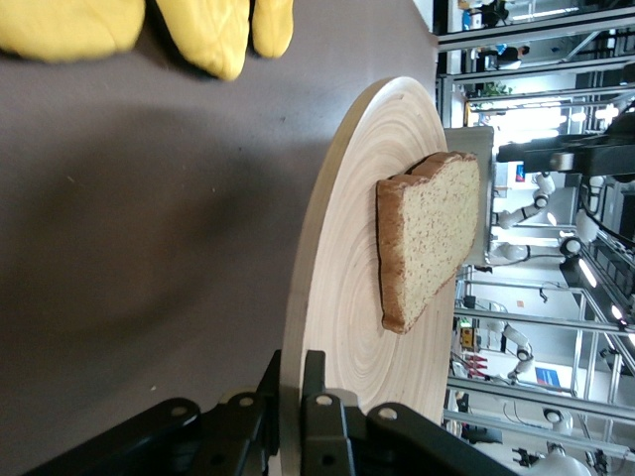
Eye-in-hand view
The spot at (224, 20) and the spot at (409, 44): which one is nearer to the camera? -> The spot at (224, 20).
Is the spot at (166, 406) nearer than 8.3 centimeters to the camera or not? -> No.
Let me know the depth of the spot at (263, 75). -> 30.1 centimeters.
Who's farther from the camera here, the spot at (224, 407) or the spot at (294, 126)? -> The spot at (294, 126).
